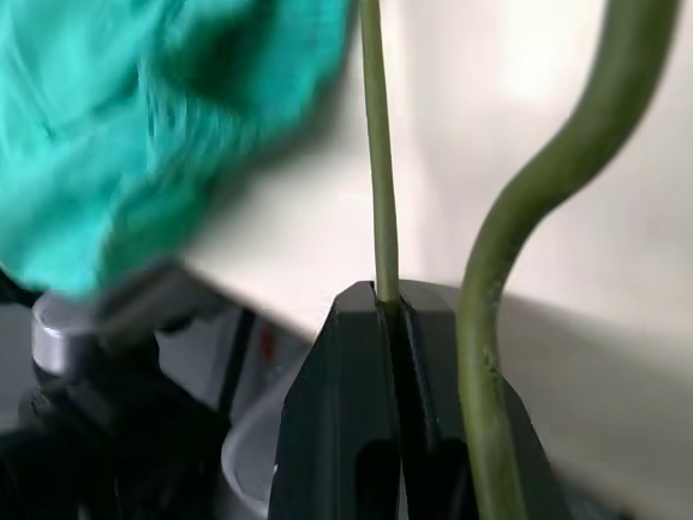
Report the depth value at pixel (x=364, y=380). Roughly is fine. Don't use digits.
sixty-four millimetres
Estimate how far from the lens pixel (x=266, y=189) is. Roughly is fine. Don't use digits.
one hundred thirty-five millimetres
Kindly provide the distance between pixel (x=364, y=380) and pixel (x=489, y=43). Roughly is fine. Don't use digits.
seventy-three millimetres
